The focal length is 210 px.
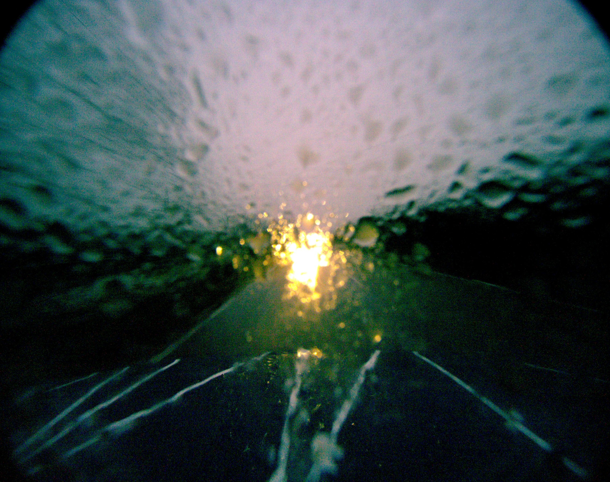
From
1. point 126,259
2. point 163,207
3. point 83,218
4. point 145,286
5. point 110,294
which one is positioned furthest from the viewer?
point 126,259

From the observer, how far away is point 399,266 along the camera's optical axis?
13074 millimetres

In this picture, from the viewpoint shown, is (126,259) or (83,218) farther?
(126,259)

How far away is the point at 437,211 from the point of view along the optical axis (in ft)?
59.4

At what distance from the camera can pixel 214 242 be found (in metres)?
17.8

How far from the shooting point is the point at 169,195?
1325cm

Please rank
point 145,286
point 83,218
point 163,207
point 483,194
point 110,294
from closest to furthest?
point 83,218
point 163,207
point 483,194
point 110,294
point 145,286

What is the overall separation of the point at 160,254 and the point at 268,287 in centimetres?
2948

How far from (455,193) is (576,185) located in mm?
7313

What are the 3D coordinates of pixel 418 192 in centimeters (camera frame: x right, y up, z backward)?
(1163, 530, -2220)

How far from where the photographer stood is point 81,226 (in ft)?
34.4

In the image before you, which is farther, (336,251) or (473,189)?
(336,251)

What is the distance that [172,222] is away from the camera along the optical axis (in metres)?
13.7

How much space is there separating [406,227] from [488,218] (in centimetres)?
1139

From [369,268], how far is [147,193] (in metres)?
14.0

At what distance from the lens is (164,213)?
13.8 metres

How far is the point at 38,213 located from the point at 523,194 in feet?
71.3

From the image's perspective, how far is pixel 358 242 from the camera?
45128mm

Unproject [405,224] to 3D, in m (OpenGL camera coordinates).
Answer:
(10.96, 2.12, -23.76)

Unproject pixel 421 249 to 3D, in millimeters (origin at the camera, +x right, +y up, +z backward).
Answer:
(9994, -560, -18639)

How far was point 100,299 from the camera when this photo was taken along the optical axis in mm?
14446

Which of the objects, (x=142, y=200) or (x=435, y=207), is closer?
(x=142, y=200)

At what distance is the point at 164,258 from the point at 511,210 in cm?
3855
